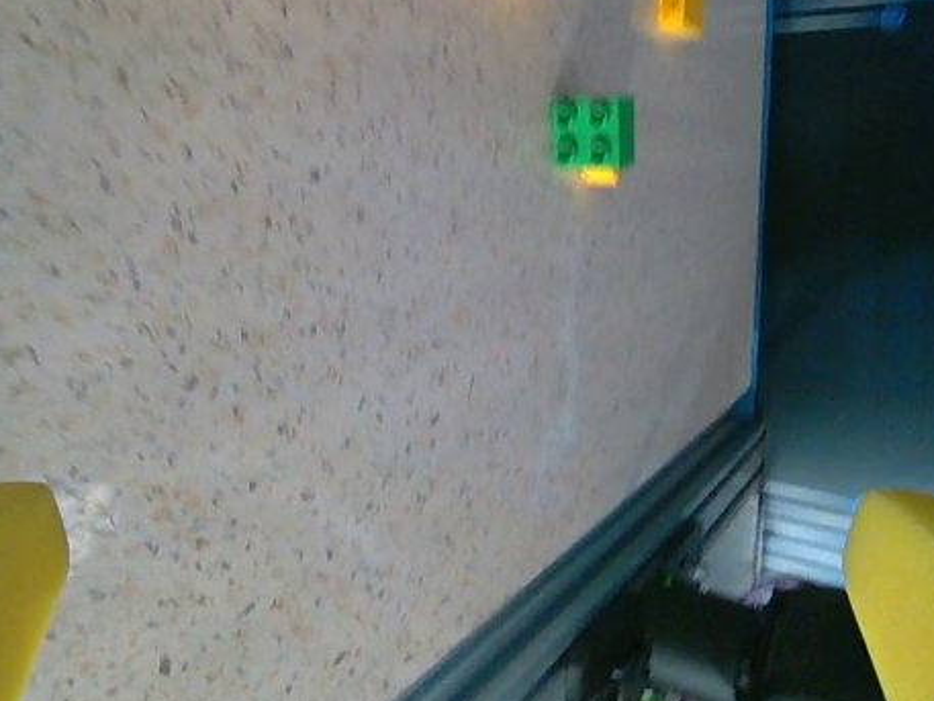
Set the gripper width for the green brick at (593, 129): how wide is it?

Around 1.4 in, I'd say.

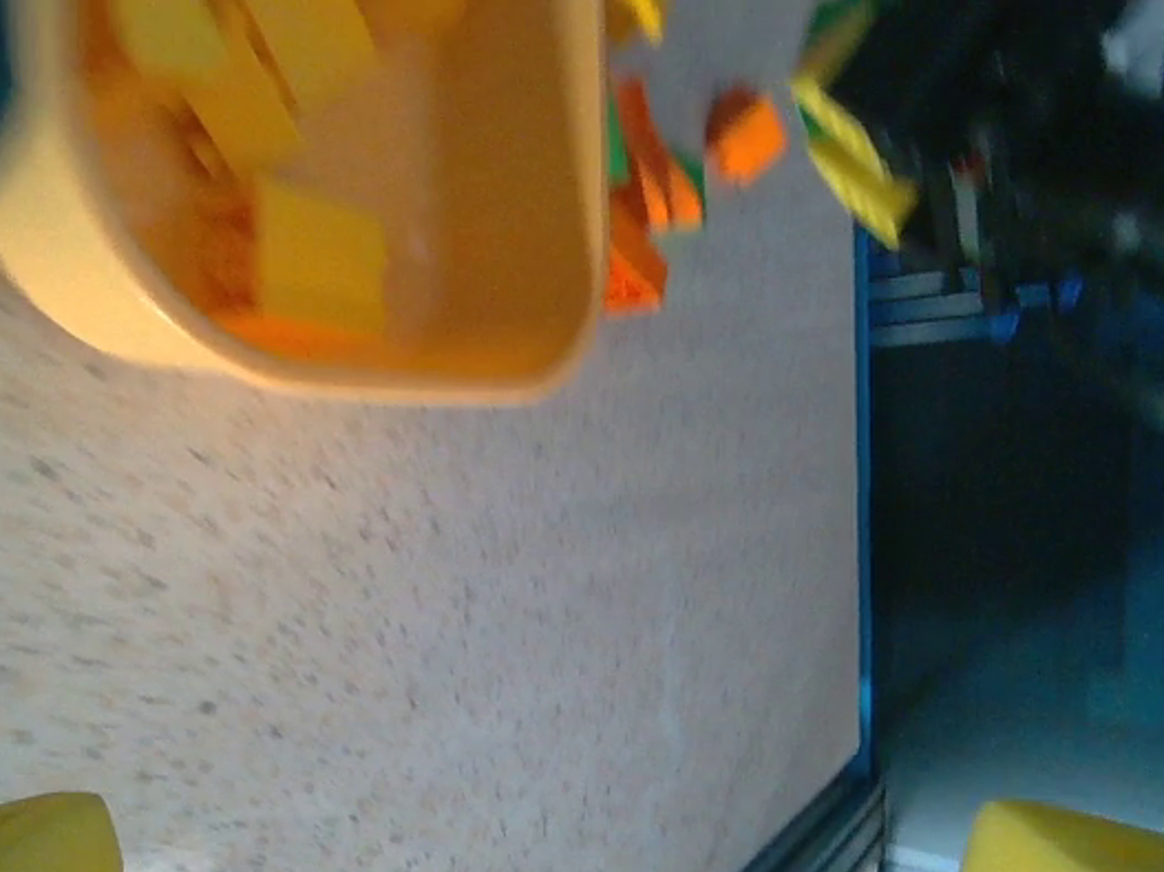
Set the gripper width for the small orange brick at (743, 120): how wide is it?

Around 1.6 in, I'd say.

